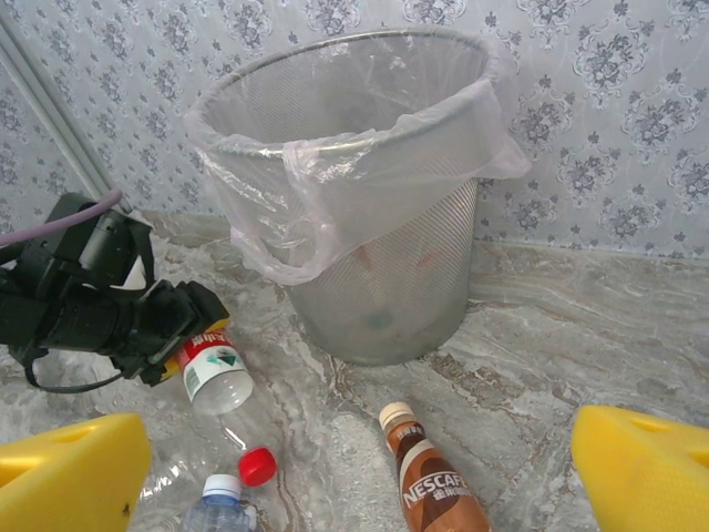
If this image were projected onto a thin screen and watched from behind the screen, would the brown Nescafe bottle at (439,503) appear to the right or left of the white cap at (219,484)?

left

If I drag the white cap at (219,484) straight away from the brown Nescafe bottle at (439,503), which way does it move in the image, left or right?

left

